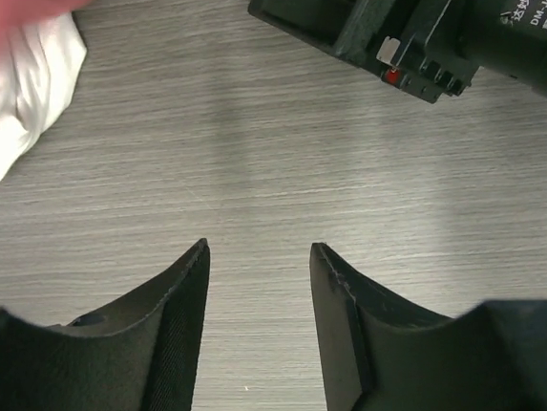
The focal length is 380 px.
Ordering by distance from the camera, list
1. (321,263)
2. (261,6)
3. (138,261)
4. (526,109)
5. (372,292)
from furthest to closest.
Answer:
1. (138,261)
2. (526,109)
3. (261,6)
4. (321,263)
5. (372,292)

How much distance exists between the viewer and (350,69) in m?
0.235

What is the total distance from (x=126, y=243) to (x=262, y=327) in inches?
4.74

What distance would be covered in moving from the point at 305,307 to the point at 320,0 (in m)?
0.200

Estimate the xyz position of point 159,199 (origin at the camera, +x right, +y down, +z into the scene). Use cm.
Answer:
(-8.2, -0.4, 27.0)

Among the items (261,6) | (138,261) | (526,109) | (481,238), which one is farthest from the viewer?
(138,261)

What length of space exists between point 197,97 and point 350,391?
21.2cm

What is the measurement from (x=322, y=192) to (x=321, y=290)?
139 mm

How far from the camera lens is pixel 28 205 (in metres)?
0.283

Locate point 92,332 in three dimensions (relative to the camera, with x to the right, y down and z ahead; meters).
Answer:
(-0.031, 0.022, 0.064)

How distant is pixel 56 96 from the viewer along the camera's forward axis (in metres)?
0.247

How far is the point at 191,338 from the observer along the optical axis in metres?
0.111

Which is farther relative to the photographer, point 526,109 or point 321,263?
point 526,109

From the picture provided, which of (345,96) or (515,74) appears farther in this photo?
(345,96)

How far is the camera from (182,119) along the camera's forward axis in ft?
0.834

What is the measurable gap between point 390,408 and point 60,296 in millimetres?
305

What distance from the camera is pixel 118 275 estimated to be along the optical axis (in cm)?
28.8

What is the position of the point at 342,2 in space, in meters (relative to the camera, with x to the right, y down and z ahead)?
(0.029, -0.086, 0.157)

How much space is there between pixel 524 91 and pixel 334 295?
20.8 cm

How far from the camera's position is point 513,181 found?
9.43 inches

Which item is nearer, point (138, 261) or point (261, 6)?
point (261, 6)

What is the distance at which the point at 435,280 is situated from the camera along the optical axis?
0.261 meters

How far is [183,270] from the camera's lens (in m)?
0.111
